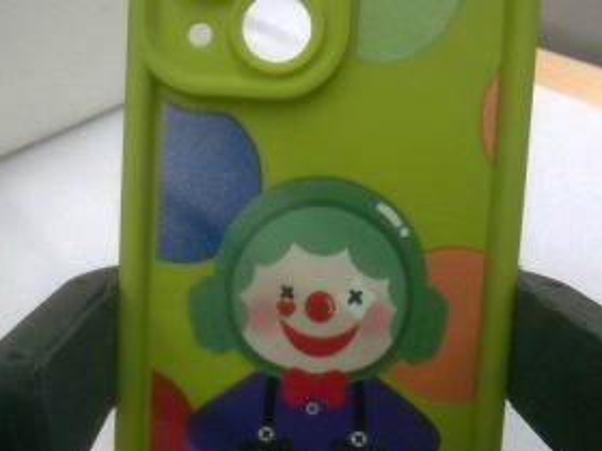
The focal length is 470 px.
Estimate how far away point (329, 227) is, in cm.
8.0
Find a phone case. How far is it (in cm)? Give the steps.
Position in the image: (326, 119)
Edges: (122, 253), (517, 263)
Size in pixels = √((517 - 122)² + (263 - 253)²) = 395 px
Actual size ≈ 6.9 cm
Depth = focal length · actual size / size in pixels = 470 · 6.9 / 395 = 8.2 cm
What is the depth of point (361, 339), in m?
0.08
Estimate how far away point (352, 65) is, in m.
0.08
